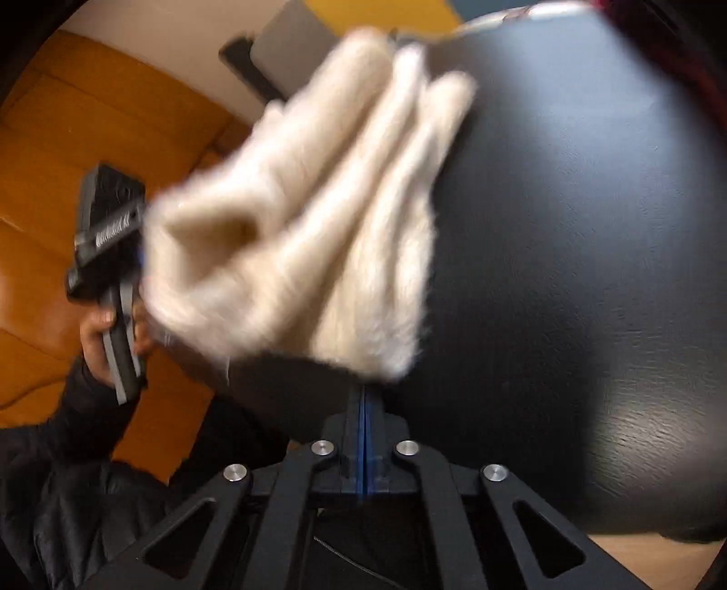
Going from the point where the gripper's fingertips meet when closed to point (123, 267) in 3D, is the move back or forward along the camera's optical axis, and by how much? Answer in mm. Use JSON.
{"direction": "forward", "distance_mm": 52}

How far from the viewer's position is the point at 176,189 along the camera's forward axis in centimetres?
103.1

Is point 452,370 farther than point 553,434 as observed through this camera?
Yes

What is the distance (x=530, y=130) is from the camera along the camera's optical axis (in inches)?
5.45

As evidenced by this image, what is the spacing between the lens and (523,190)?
132mm

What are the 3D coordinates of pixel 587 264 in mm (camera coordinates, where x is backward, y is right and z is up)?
(-100, 109, 26)

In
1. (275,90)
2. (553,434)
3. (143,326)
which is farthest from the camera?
(275,90)

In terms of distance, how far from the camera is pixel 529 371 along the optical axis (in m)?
0.11

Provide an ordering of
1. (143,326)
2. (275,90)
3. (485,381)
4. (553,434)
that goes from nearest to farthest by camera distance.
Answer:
1. (553,434)
2. (485,381)
3. (143,326)
4. (275,90)

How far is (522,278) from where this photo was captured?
121 millimetres

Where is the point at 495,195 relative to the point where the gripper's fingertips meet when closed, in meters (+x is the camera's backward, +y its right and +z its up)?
(-0.015, 0.080, 0.110)

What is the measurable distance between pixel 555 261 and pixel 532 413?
0.07 meters

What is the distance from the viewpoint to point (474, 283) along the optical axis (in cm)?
13.8

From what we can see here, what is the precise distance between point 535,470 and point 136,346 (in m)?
0.30

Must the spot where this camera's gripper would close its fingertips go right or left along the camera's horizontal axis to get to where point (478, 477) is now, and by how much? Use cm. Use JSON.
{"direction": "right", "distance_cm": 3.4}

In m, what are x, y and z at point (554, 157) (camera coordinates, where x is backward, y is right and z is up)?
(-0.123, 0.122, 0.101)

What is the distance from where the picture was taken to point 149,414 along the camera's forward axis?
2.676 feet

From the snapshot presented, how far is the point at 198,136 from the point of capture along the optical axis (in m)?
1.07

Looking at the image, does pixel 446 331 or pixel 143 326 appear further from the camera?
pixel 143 326

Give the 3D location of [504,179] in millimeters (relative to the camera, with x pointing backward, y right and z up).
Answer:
(-142, 89, 86)

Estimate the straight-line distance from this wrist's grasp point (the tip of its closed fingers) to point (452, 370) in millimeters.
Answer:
46

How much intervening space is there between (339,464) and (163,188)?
1.45 metres

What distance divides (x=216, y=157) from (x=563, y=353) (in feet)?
5.33

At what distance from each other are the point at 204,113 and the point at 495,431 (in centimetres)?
179.9

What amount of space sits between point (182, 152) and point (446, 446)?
1585 millimetres

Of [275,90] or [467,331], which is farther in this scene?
[275,90]

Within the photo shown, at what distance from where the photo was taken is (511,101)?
156 mm
